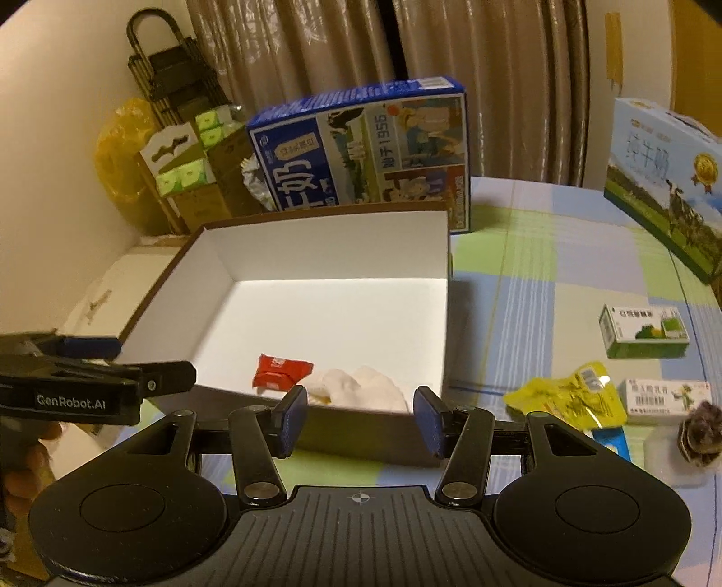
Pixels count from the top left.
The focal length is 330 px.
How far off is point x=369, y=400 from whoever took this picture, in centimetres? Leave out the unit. 31.0
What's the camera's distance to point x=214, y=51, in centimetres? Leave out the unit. 138.6
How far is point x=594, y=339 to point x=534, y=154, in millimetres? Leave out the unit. 1260
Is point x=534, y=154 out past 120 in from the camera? no
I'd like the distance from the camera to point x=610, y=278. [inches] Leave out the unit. 14.8
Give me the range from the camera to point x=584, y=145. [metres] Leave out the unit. 1.062
